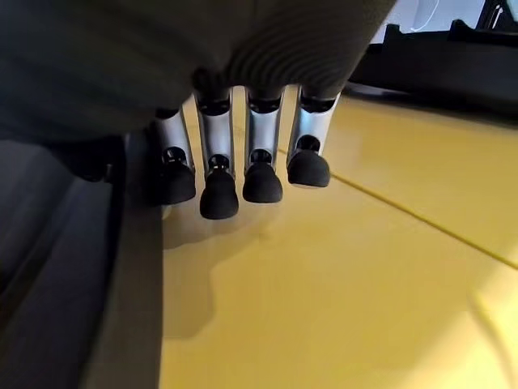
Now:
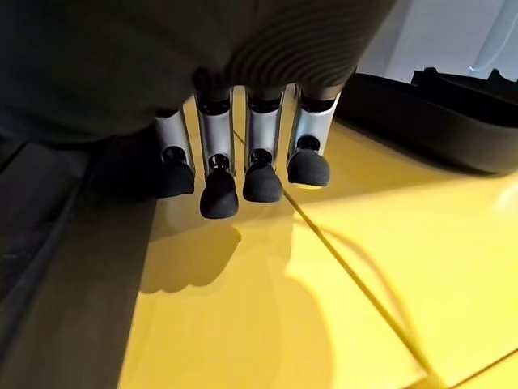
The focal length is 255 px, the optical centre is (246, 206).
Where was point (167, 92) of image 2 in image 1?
on the gripper
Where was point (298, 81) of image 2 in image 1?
on the gripper
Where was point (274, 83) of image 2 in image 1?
on the gripper
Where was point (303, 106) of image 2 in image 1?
on the gripper
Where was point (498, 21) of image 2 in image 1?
out of view
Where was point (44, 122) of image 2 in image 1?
on the gripper
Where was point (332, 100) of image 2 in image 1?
on the gripper
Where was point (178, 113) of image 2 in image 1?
on the gripper
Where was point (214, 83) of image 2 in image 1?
on the gripper
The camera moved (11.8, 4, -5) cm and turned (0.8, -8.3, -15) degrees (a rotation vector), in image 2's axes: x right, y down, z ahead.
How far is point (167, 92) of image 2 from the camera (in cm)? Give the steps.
In image 1: it moves with the camera, so can't triangulate
Estimated depth ~ 6.2 cm
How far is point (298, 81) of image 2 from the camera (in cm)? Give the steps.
In image 1: it moves with the camera, so can't triangulate
Estimated depth ~ 7.0 cm
